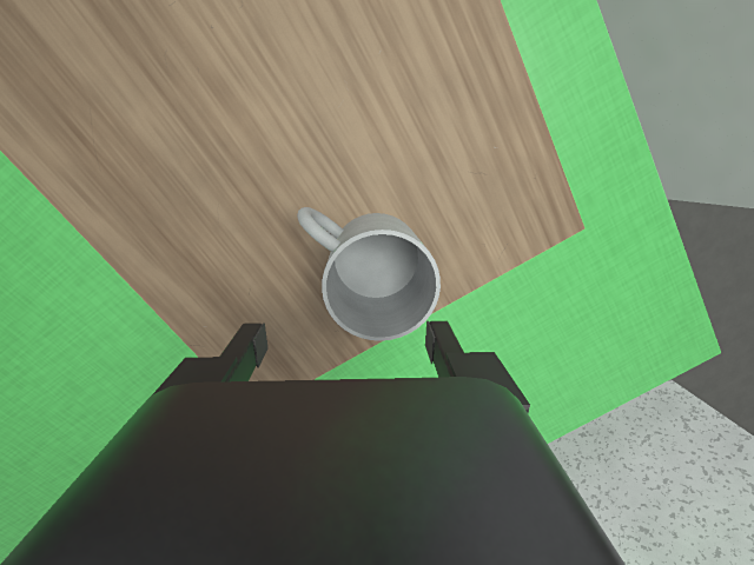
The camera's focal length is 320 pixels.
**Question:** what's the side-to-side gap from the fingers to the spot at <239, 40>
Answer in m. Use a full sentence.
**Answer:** The left/right gap between the gripper fingers and the spot at <239, 40> measures 0.081 m to the left.

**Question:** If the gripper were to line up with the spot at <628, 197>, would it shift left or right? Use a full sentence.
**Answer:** In this image, the spot at <628, 197> sits on the gripper's right.

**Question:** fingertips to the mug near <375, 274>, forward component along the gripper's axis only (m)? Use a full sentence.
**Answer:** The axial distance from the jaws to the mug near <375, 274> is 0.142 m.

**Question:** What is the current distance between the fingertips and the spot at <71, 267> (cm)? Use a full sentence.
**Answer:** Measured at the fingertips, my distance to the spot at <71, 267> is 29.6 cm.

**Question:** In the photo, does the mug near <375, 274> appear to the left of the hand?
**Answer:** nope

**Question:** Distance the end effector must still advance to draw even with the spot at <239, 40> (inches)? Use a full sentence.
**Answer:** Projected onto the approach axis, the distance from the fingertips to the spot at <239, 40> comes to 5.9 in.

